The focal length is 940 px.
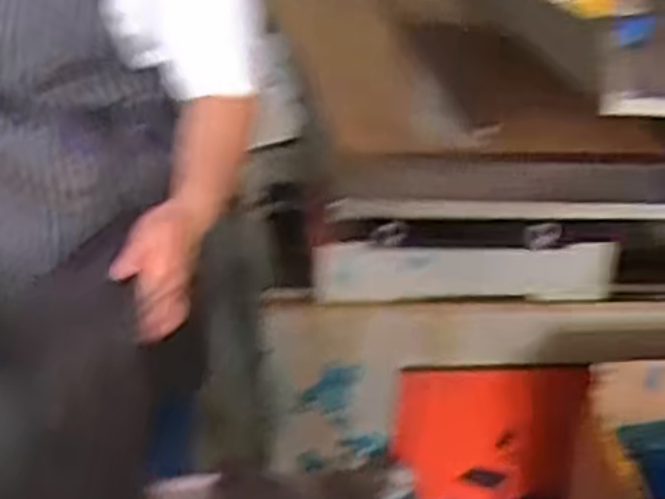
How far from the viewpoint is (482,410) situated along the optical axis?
1.620 metres

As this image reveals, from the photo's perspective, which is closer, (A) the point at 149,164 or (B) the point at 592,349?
(A) the point at 149,164

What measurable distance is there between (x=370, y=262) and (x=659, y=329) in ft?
1.904

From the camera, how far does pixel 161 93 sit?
44.22 inches

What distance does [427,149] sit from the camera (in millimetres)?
1309

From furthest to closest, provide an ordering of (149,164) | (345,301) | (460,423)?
(460,423), (345,301), (149,164)

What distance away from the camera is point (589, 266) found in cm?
150.5

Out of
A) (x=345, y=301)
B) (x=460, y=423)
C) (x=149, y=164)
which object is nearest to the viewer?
(x=149, y=164)

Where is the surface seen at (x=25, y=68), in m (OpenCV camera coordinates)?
(-0.356, -0.210, 1.097)

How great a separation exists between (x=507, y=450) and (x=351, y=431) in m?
0.279

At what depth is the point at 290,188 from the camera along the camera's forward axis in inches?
73.88

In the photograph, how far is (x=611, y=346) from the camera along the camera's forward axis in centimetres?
164.4

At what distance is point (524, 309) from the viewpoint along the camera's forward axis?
1534mm

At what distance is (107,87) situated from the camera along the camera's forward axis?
3.660ft

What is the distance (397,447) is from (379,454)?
0.108ft

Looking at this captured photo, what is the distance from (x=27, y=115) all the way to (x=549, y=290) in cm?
84.8

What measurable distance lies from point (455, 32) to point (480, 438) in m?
0.979

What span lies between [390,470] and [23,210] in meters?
0.755

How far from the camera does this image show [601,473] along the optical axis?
4.281 ft

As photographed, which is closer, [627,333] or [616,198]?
[616,198]

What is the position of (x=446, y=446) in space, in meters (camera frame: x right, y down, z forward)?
(0.200, 0.346, 1.641)

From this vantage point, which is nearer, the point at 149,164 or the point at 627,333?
the point at 149,164

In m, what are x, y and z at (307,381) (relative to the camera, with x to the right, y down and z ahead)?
(-0.042, 0.225, 1.597)
